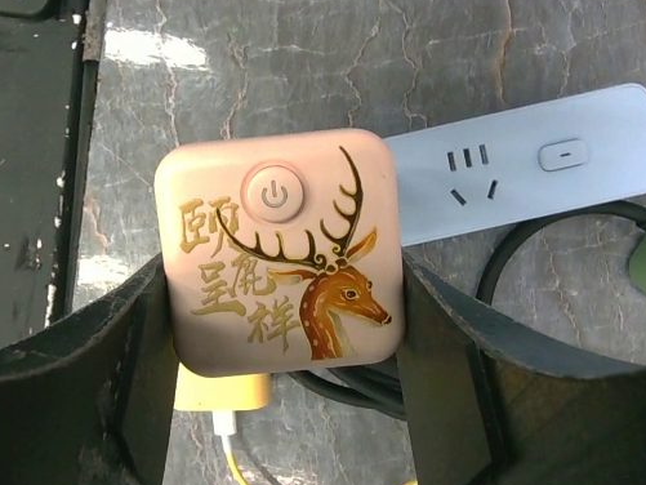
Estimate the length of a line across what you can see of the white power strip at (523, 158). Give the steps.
Physical size ≈ 4.3 cm
Edge pixels: (513, 110), (537, 217)
Size in pixels = √((537 − 513)² + (217 − 110)²) = 110 px
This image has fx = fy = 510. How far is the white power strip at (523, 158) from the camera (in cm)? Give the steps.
Distance = focal length × physical size ÷ size in pixels = 510 × 4.3 ÷ 110 = 19.9 cm
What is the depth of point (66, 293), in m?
0.240
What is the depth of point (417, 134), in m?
0.200
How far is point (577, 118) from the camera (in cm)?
19.5
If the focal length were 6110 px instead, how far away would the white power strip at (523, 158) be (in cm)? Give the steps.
Distance = focal length × physical size ÷ size in pixels = 6110 × 4.3 ÷ 110 = 238.8 cm
